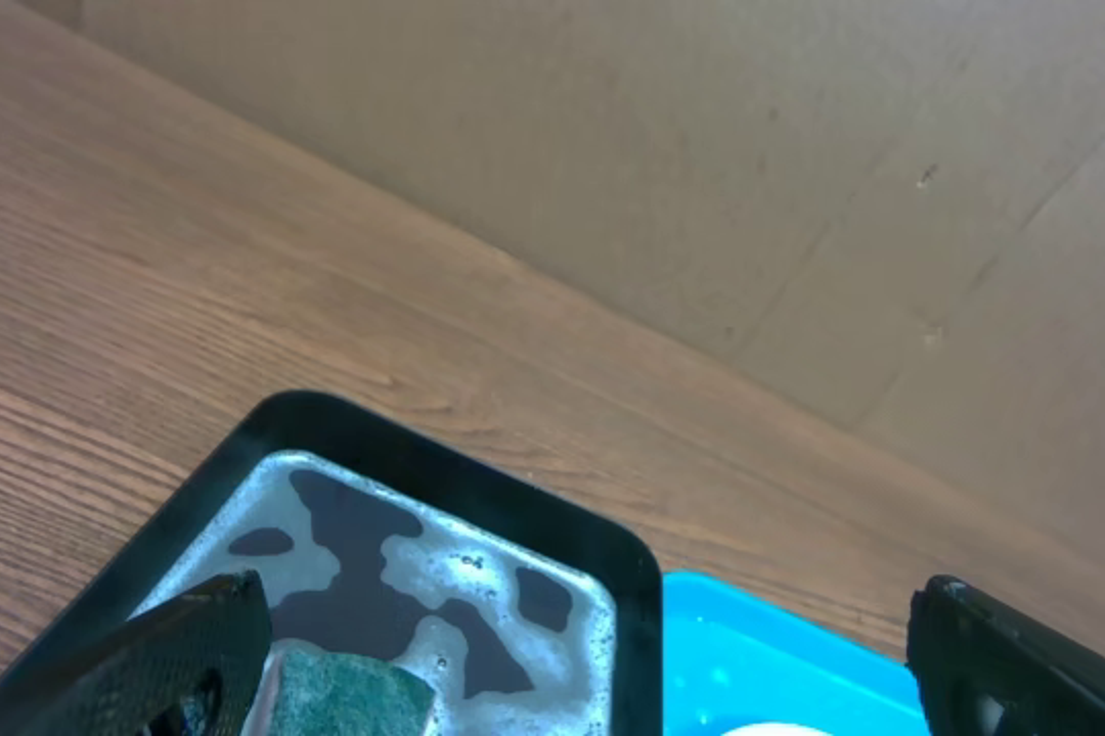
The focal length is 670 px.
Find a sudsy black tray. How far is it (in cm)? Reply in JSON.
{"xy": [436, 569], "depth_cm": 28.4}
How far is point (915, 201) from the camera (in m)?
0.568
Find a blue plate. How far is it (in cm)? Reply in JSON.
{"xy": [760, 667], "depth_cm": 33.8}
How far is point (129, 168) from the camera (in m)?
0.431
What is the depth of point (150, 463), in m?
0.270
